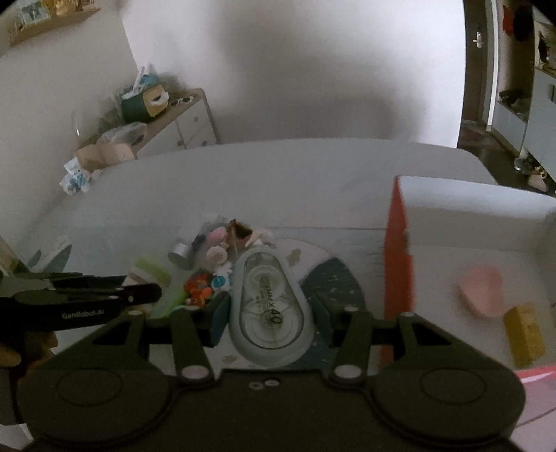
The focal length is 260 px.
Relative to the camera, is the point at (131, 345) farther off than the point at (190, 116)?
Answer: no
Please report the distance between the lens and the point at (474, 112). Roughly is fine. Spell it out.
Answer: one hundred ninety-one centimetres
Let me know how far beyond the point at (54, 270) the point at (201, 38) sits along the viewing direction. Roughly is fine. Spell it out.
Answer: forty-six centimetres
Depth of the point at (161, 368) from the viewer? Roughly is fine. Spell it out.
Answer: twenty-six centimetres
